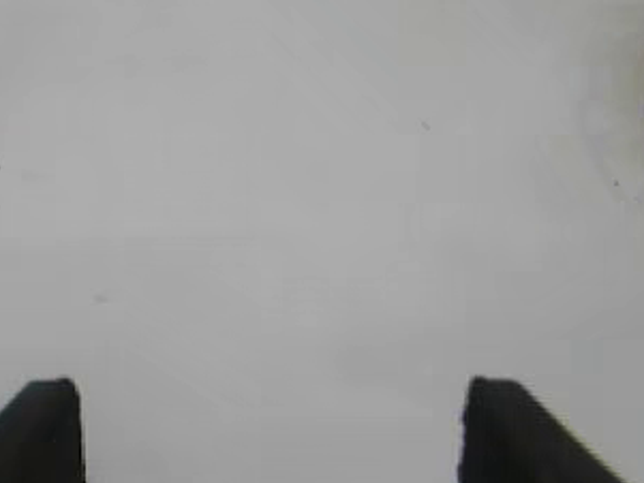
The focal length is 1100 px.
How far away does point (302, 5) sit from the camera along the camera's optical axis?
479mm

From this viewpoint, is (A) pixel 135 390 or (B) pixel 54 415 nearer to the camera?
(B) pixel 54 415

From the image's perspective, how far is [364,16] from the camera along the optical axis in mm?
478

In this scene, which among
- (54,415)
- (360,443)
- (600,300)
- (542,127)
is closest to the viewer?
(54,415)

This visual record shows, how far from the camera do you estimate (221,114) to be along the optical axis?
0.442 m

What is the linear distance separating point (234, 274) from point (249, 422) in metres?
0.058

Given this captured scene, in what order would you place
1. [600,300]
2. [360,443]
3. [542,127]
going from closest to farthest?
[360,443]
[600,300]
[542,127]

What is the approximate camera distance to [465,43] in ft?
1.547

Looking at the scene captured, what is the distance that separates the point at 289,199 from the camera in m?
0.420

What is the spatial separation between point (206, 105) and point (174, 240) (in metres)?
0.066

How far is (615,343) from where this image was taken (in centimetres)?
39.3

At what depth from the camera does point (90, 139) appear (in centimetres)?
43.1

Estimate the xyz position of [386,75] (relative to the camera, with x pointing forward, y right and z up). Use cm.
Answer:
(45.9, 2.7, 6.9)

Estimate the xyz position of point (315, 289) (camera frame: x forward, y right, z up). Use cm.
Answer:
(39.9, -0.2, -1.7)

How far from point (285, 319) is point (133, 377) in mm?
57

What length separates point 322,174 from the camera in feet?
1.405

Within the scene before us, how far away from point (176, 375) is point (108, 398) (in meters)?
0.024

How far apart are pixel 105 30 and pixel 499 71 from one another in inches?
6.57

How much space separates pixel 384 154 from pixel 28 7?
0.552 ft

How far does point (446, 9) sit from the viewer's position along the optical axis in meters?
0.483

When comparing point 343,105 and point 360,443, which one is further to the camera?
point 343,105

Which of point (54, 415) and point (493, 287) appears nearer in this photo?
point (54, 415)

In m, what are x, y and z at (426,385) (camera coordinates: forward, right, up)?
(0.380, 0.035, -0.049)
